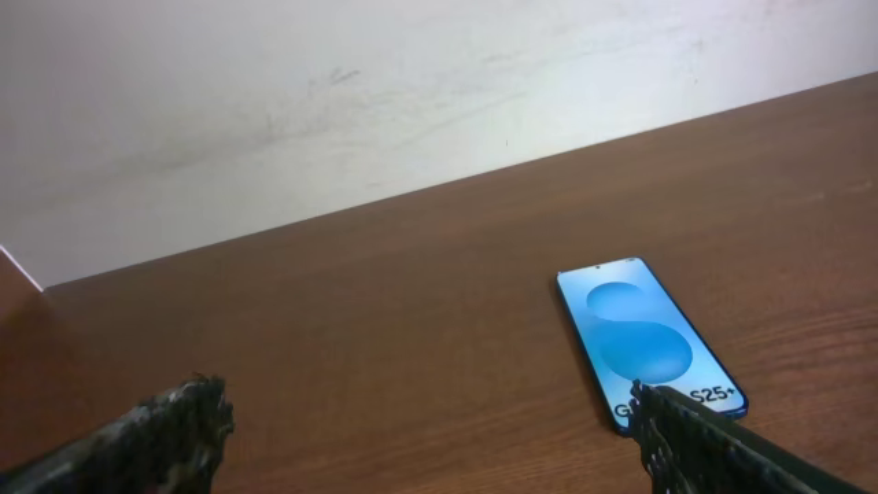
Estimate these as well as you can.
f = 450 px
Measured from the fingertips, the phone is 25.2 cm away.
